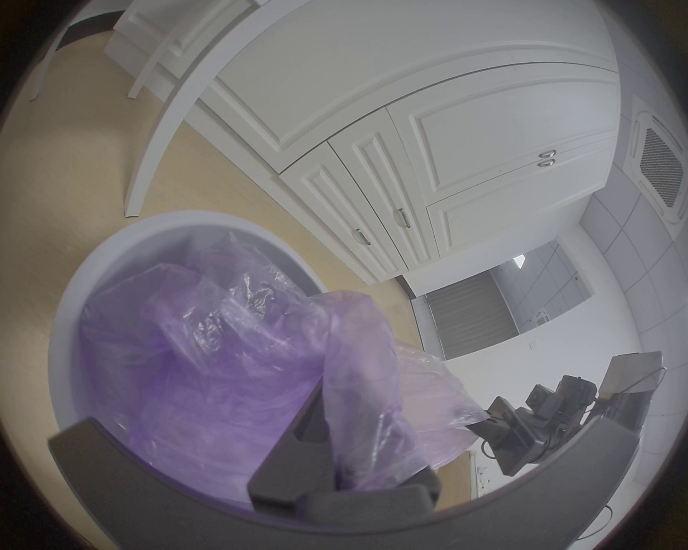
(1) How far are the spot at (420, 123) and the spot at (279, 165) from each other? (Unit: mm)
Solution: 425 mm.
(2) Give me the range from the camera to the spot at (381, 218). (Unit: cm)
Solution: 68.9 cm.
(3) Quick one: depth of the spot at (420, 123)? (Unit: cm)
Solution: 40.3 cm.
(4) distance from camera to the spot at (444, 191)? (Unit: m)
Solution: 0.599 m.
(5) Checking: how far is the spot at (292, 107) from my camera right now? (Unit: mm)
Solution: 356 mm.
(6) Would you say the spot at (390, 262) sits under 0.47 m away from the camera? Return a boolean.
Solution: False
